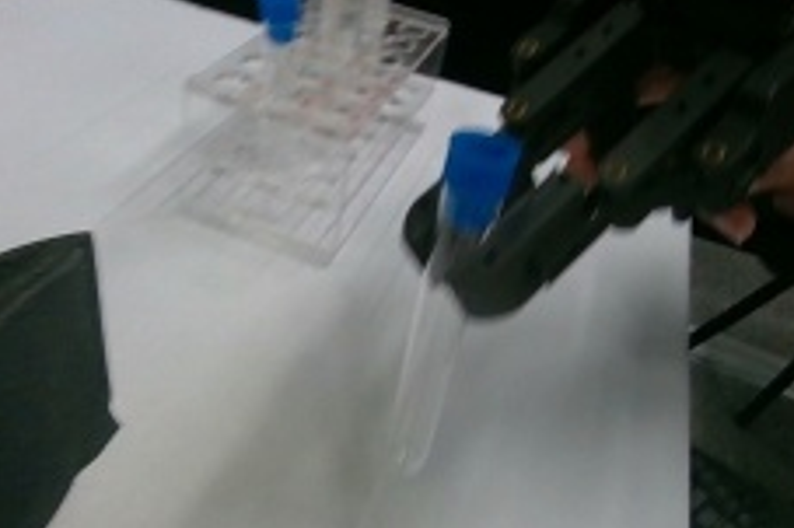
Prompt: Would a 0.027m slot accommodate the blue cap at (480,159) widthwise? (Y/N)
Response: Y

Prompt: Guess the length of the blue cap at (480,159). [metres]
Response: I'd guess 0.023m.

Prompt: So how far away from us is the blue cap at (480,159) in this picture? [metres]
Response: Close to 0.179m.

